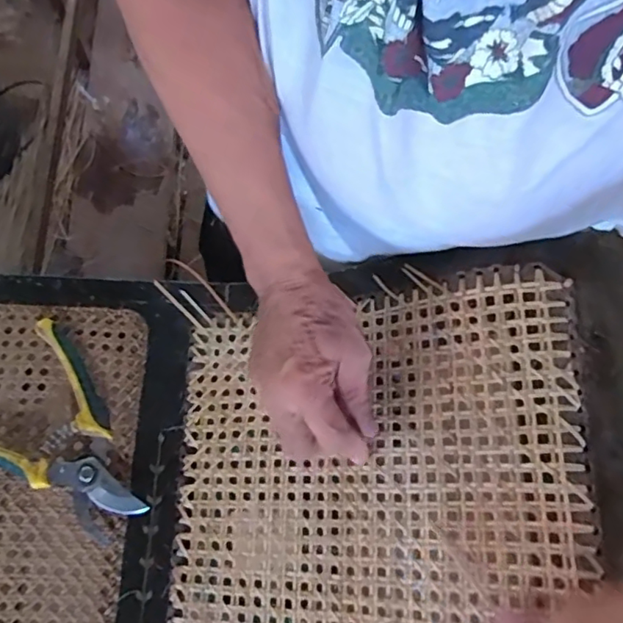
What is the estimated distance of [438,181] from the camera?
1.057 ft

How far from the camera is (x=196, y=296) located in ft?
1.706

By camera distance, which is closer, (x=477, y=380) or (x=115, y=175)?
(x=477, y=380)

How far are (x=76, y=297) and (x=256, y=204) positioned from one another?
224 mm

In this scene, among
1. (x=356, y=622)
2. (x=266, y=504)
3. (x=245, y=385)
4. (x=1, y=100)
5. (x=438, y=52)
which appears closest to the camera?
(x=438, y=52)

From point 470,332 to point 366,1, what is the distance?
247 mm

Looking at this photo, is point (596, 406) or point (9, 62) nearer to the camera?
point (596, 406)

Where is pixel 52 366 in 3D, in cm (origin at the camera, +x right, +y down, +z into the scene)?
(-23.0, 4.9, 48.0)

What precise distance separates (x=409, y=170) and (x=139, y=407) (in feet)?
1.008

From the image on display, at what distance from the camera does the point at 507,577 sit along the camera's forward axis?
1.183 feet

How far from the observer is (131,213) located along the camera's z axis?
52.90 inches

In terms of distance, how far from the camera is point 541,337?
1.317 feet

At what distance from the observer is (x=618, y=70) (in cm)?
25.9

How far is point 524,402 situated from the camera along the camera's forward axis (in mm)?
393

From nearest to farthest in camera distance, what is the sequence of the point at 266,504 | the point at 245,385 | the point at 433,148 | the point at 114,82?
the point at 433,148
the point at 266,504
the point at 245,385
the point at 114,82

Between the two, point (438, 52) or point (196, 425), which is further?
point (196, 425)

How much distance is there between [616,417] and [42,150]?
133.5 centimetres

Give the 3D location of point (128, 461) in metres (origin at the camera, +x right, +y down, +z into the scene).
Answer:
(-0.156, 0.129, 0.463)

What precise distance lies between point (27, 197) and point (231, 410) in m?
1.048

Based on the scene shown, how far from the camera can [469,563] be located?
0.370m

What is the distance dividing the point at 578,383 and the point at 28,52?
67.07 inches

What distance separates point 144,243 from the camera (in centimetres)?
132.5

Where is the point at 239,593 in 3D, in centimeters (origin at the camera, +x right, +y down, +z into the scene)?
(-5.5, 21.6, 41.6)
